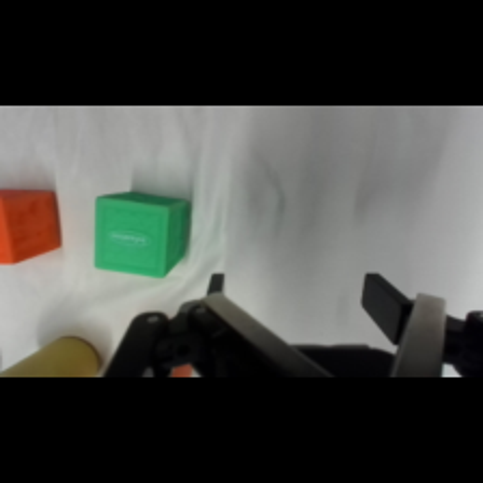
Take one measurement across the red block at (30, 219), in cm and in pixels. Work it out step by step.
Physical size ≈ 5.7 cm
Edges: (30, 190), (30, 257)
Size in the image = 257 - 190 = 67 px
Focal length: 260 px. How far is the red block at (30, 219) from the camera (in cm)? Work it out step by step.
Distance = focal length * physical size / size in the image = 260 * 5.7 / 67 = 22.1 cm
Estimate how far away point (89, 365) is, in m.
0.26
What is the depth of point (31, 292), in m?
0.26
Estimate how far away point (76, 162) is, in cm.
23.2
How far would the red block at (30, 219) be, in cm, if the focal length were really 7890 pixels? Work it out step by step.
Distance = focal length * physical size / size in the image = 7890 * 5.7 / 67 = 671.2 cm
